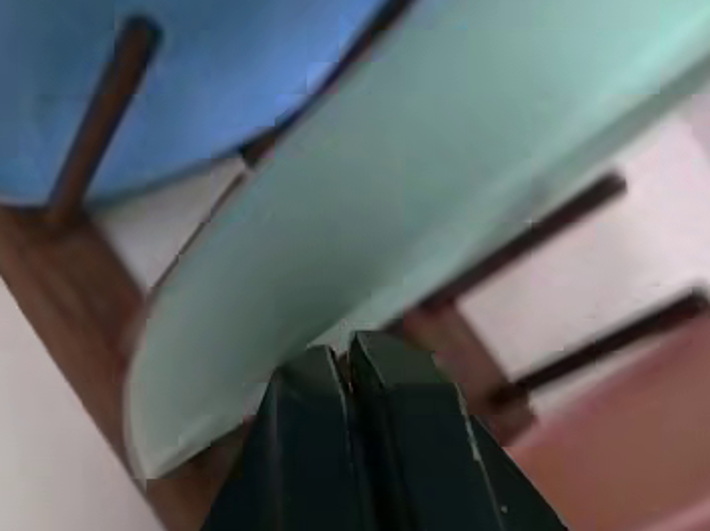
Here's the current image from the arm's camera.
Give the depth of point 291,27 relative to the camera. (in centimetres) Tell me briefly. Roughly 24.6 cm from the viewpoint.
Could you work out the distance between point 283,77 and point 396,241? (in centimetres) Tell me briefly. Close to 18.5 cm.
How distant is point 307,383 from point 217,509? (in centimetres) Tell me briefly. I get 1.6 cm.
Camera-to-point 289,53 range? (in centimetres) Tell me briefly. Estimated at 25.2 cm.
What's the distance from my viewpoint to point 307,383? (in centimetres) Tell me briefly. 7.7 cm from the camera.
